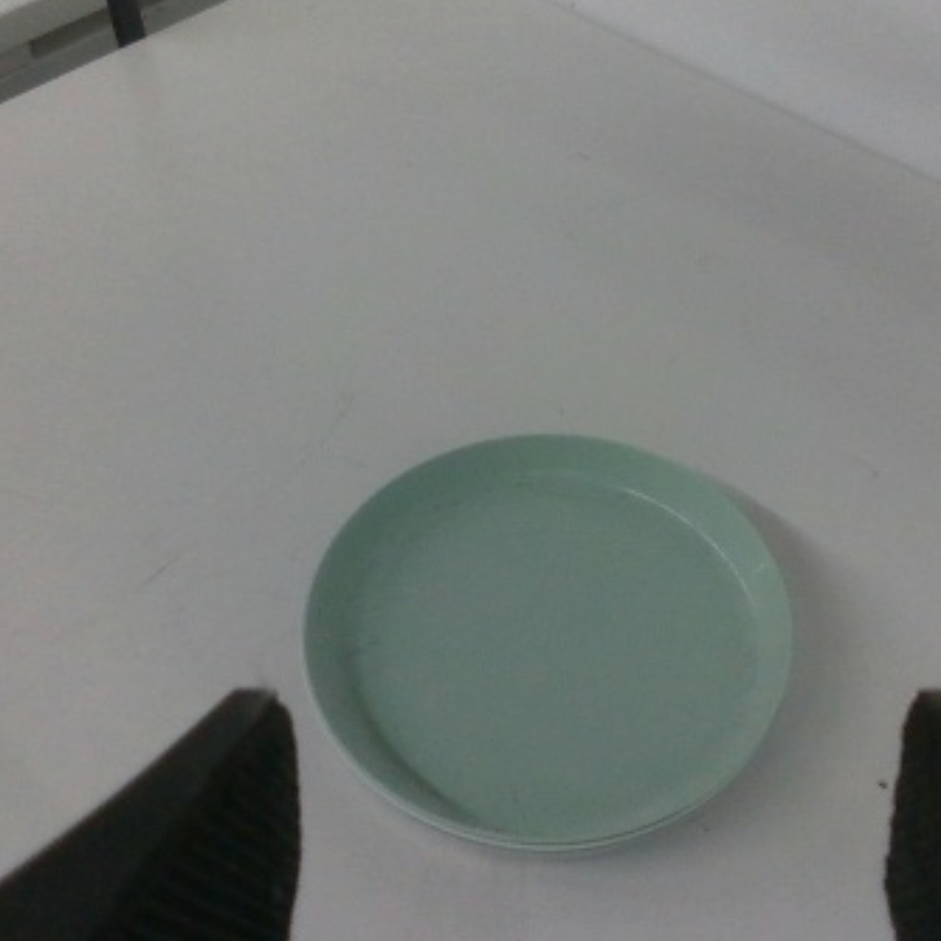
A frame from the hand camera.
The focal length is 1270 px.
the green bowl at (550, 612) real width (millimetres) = 184
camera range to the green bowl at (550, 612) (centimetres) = 50.6
